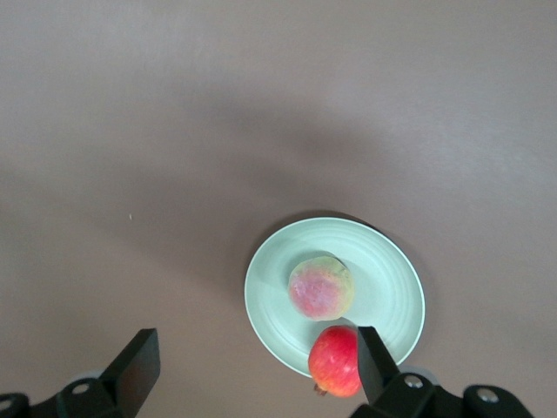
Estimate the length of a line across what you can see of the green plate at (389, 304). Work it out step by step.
Physical span ≈ 22.2 cm
Opposite edges: (246, 306), (419, 281)
Span in the image = √((419 − 246)² + (306 − 281)²) = 175 px
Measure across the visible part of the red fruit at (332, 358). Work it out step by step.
Physical span ≈ 7.5 cm
Opposite edges: (330, 327), (336, 395)
Span in the image = √((336 − 330)² + (395 − 327)²) = 68 px
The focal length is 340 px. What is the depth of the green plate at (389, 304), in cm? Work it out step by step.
Distance = focal length × physical span / span in the image = 340 × 22.2 / 175 = 43.1 cm
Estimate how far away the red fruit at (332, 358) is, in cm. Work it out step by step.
Distance = focal length × physical span / span in the image = 340 × 7.5 / 68 = 37.5 cm
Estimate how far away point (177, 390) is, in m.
0.552
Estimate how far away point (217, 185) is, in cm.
44.9
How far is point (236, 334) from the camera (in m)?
0.494
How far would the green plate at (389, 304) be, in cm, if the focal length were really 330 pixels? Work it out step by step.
Distance = focal length × physical span / span in the image = 330 × 22.2 / 175 = 41.9 cm
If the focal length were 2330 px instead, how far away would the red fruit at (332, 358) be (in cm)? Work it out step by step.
Distance = focal length × physical span / span in the image = 2330 × 7.5 / 68 = 257.0 cm
